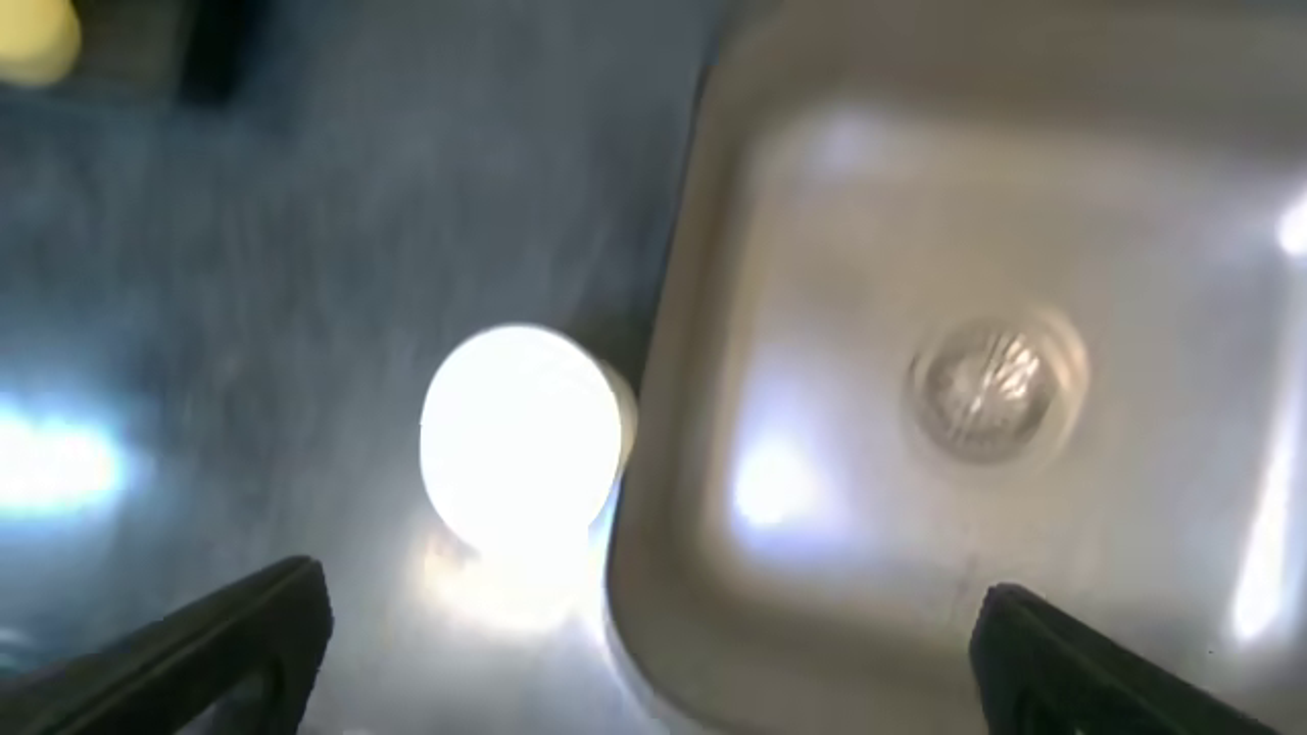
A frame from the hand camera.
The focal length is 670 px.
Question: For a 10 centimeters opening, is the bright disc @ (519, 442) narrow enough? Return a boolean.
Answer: True

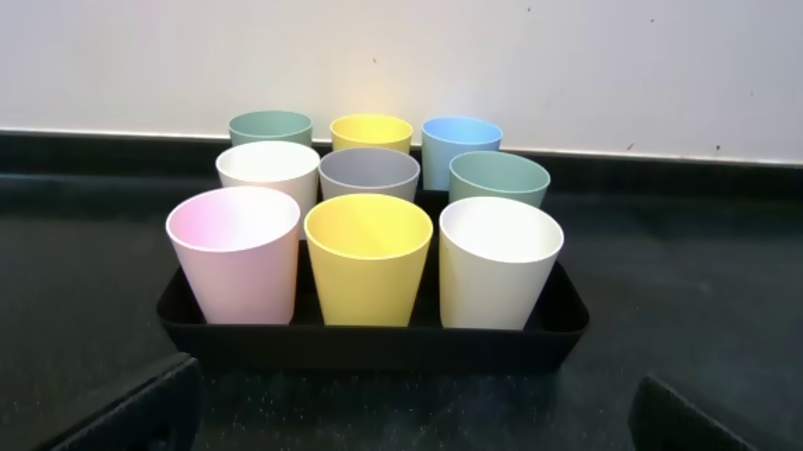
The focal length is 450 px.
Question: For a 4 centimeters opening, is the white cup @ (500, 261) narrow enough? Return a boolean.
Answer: False

